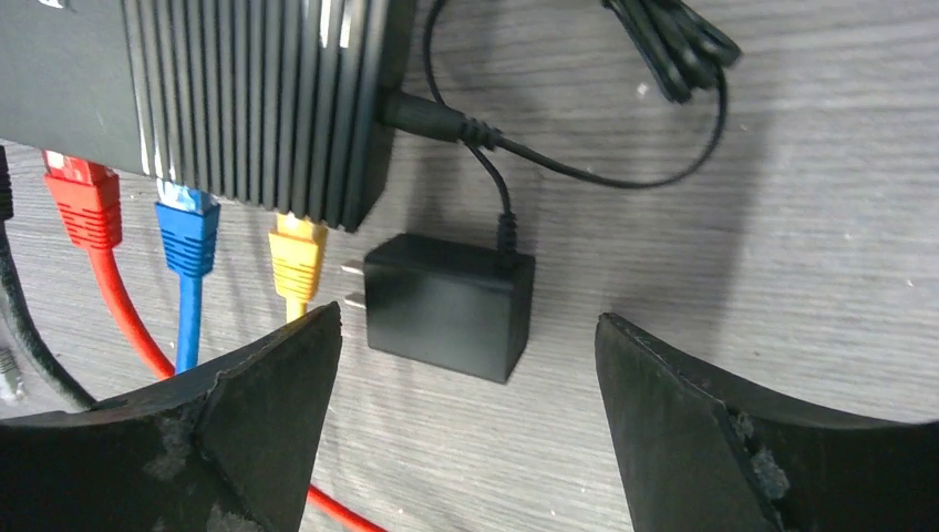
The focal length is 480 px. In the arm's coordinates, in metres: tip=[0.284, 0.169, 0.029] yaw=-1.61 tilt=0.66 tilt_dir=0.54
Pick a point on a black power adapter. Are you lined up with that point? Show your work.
Black power adapter: at (447, 290)
Spot straight below the gripper: (462, 321)
Gap right in the picture ≈ -0.001 m
Gap up in the picture ≈ 0.013 m
Picture right, in the arm's axes = (cos(yaw), sin(yaw)) = (cos(-1.61), sin(-1.61)) = (-0.039, -0.999)
Picture up, in the arm's axes = (-sin(yaw), cos(yaw)) = (0.999, -0.039)
Move = gap right × picture right + gap up × picture up = -0.001 × (-0.039, -0.999) + 0.013 × (0.999, -0.039) = (0.013, 0.000) m
Goal = tip + move = (0.284, 0.169) + (0.013, 0.000) = (0.297, 0.169) m
Length of the move = √(0.013² + 0.000²) = 0.013 m
Lined up (within 0.02 m)? 0.013 < 0.02, so yes
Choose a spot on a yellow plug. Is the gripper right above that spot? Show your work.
Yellow plug: at (298, 237)
Spot straight below the gripper: (462, 321)
Gap right in the picture ≈ -0.034 m
Gap up in the picture ≈ 0.031 m
Picture right, in the arm's axes = (cos(yaw), sin(yaw)) = (cos(-1.61), sin(-1.61)) = (-0.039, -0.999)
Picture up, in the arm's axes = (-sin(yaw), cos(yaw)) = (0.999, -0.039)
Move = gap right × picture right + gap up × picture up = -0.034 × (-0.039, -0.999) + 0.031 × (0.999, -0.039) = (0.032, 0.033) m
Goal = tip + move = (0.284, 0.169) + (0.032, 0.033) = (0.316, 0.202) m
Length of the move = √(0.032² + 0.033²) = 0.046 m
Lined up (within 0.02 m)? 0.046 ≥ 0.02, so no
